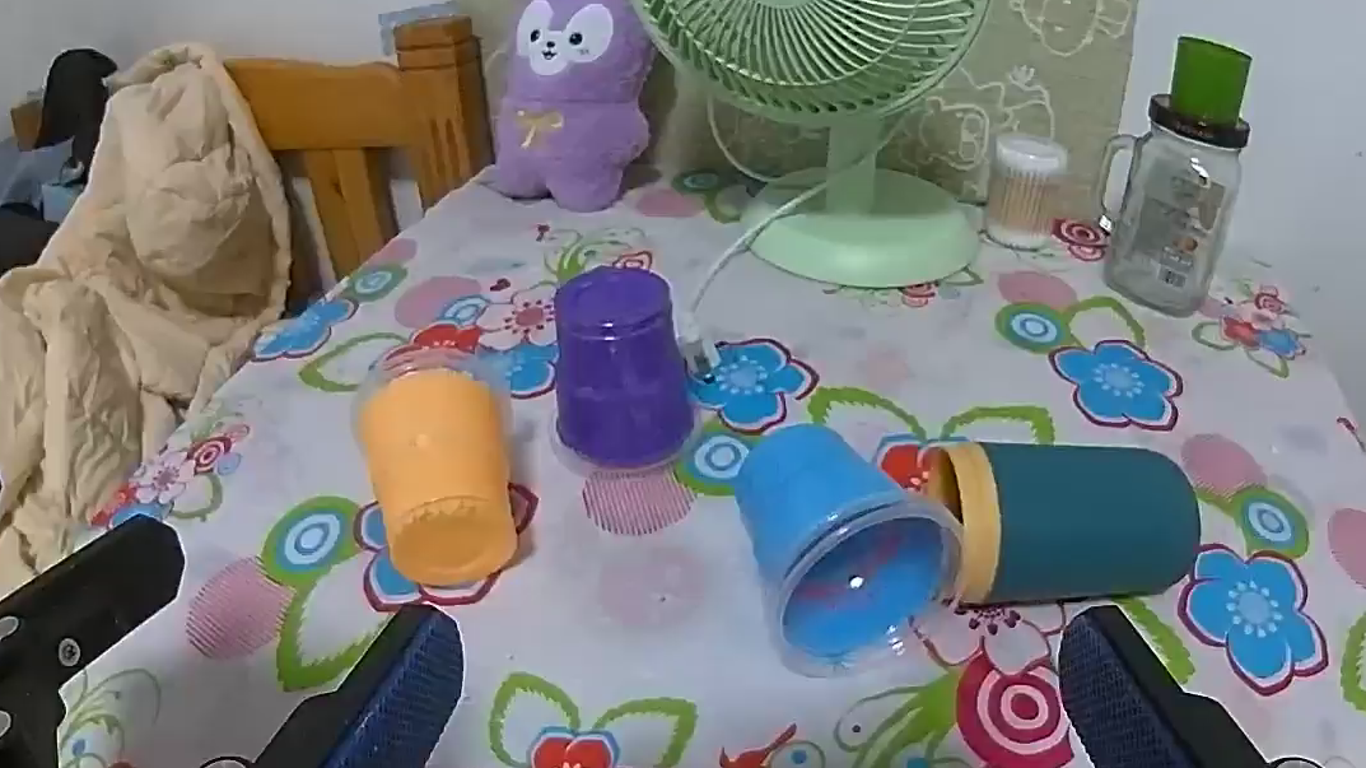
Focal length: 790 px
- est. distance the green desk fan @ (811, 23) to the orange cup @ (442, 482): 0.296 m
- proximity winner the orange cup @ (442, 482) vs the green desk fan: the orange cup
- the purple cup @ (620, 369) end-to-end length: 0.093 m
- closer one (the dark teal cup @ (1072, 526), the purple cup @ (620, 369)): the dark teal cup
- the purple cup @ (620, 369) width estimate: 0.058 m
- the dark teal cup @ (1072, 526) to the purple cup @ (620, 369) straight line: 0.200 m
